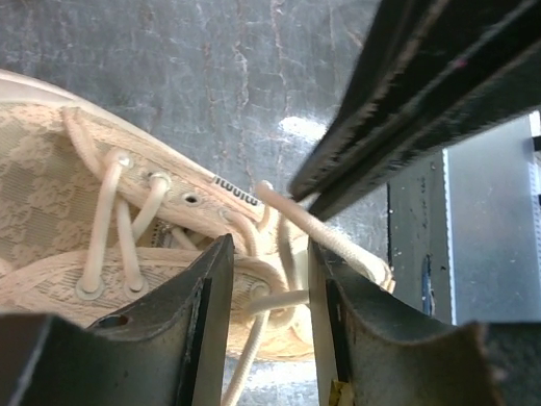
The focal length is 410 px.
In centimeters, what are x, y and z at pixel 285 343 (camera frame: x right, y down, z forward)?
(0.6, 6.0, 17.5)

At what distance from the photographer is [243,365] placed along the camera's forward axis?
15.5 cm

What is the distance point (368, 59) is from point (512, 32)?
0.05 m

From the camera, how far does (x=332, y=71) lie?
13.74 inches

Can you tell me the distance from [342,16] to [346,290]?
34.2cm

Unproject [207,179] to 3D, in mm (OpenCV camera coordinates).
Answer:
(-27, -10, 179)

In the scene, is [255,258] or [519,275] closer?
[255,258]

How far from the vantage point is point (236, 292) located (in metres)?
0.16

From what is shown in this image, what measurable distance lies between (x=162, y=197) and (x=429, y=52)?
0.11 m

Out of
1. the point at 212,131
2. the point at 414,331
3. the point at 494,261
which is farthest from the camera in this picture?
the point at 494,261

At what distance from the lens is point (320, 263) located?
0.12m

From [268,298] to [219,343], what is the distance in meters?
0.04

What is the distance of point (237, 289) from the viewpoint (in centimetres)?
15.9

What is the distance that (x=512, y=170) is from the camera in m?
0.65

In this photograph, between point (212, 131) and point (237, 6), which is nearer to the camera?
point (212, 131)

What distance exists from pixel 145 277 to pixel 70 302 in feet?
0.08

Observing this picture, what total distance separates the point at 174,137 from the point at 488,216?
1.568 ft

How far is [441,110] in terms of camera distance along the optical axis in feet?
0.31

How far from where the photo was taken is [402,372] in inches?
1.96

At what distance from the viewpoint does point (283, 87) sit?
303 millimetres

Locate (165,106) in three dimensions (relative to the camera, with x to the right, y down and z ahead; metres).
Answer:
(-0.060, -0.055, 0.232)

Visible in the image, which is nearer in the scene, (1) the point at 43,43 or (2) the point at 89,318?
(2) the point at 89,318

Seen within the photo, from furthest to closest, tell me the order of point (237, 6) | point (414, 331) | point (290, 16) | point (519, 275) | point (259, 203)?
point (519, 275) > point (290, 16) > point (237, 6) > point (259, 203) > point (414, 331)
